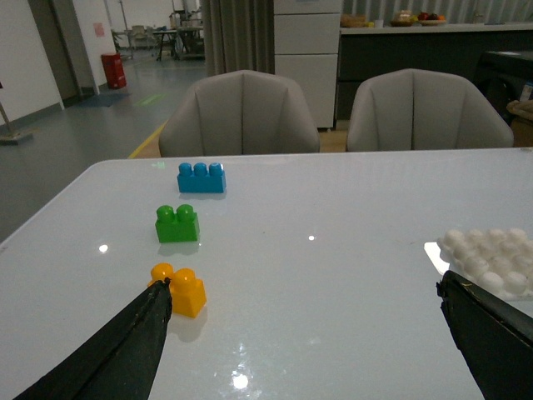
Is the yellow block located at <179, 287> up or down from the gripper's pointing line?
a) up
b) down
b
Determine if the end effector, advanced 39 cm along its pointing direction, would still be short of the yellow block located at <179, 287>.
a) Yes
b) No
b
